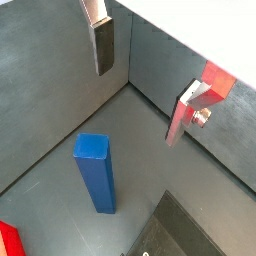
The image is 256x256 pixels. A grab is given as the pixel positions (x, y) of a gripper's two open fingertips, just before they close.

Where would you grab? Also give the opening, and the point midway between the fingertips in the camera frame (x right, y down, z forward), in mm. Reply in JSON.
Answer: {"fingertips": [[67, 163], [126, 166]], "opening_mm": 68, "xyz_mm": [-33, 31, 178]}

